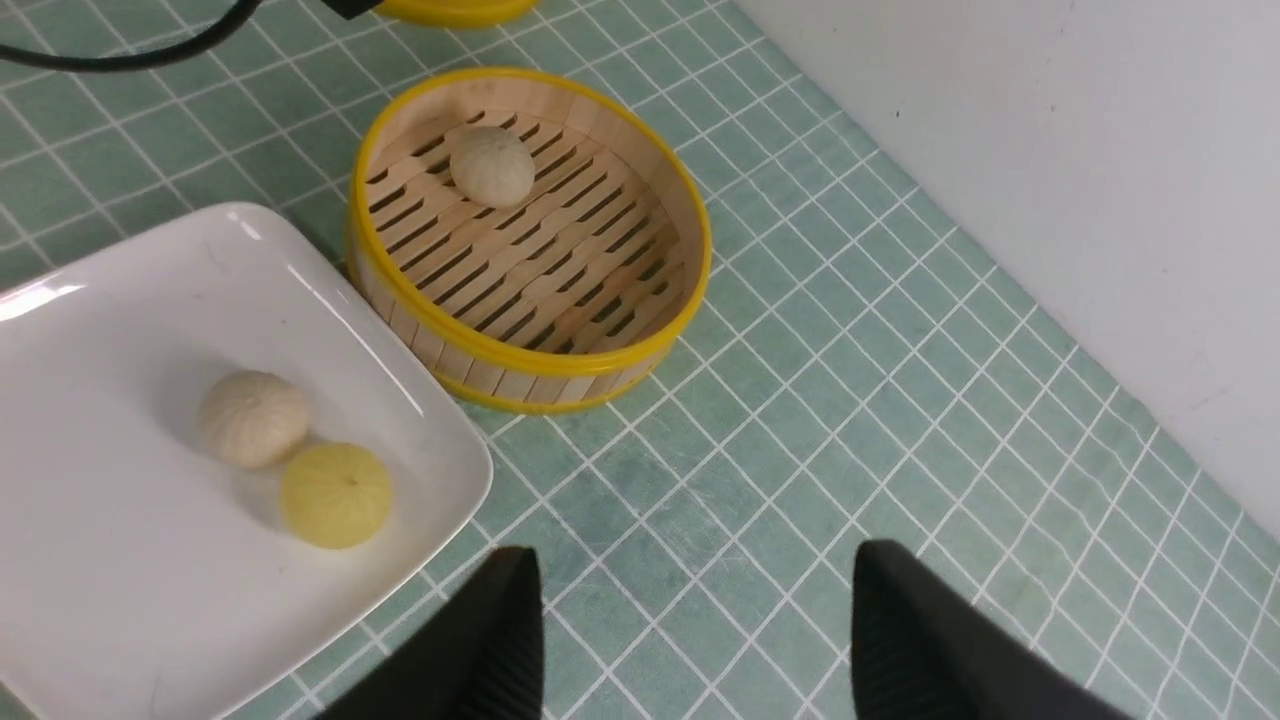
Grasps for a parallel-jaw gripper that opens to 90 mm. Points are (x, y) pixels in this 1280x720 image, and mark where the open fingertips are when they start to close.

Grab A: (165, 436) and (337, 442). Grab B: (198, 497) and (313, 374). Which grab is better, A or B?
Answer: B

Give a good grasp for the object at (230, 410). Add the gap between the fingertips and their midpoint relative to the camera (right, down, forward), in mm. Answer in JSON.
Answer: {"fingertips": [[159, 421], [344, 430]], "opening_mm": 89, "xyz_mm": [-213, 26, 482]}

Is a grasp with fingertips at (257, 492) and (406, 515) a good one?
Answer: Yes

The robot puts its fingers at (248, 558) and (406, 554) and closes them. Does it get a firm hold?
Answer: No

